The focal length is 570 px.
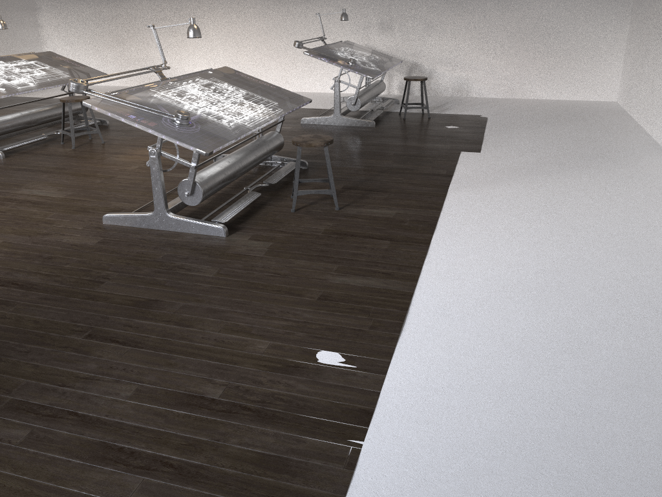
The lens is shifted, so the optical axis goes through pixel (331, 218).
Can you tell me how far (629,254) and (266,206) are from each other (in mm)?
2538

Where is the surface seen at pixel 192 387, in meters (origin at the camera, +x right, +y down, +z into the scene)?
(-0.57, 0.70, 2.37)

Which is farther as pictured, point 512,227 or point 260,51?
point 260,51

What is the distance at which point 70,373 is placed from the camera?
247 cm

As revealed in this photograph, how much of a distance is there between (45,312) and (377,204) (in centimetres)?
244

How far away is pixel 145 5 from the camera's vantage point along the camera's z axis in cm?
1031

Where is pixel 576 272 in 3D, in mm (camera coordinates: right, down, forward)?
(1428, 311, 3324)

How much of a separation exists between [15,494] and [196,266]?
5.62 feet

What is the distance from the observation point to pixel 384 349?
103 inches

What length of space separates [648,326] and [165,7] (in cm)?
969

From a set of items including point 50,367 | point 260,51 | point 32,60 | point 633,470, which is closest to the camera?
point 633,470

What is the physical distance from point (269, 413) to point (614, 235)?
8.98 feet

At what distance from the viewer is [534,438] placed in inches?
81.8

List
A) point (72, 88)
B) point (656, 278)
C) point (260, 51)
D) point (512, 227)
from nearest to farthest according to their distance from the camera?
point (656, 278)
point (72, 88)
point (512, 227)
point (260, 51)

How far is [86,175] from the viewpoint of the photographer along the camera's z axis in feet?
17.4

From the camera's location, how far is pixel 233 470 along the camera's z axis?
195 cm

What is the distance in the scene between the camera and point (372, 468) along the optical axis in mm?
1952

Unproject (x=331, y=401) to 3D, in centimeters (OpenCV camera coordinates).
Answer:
(0, 73, 228)

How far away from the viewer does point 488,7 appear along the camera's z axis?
28.6 feet

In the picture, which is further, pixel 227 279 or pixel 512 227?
pixel 512 227

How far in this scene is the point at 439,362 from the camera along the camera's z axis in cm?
252

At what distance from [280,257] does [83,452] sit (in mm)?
1733

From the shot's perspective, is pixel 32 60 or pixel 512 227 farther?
pixel 32 60
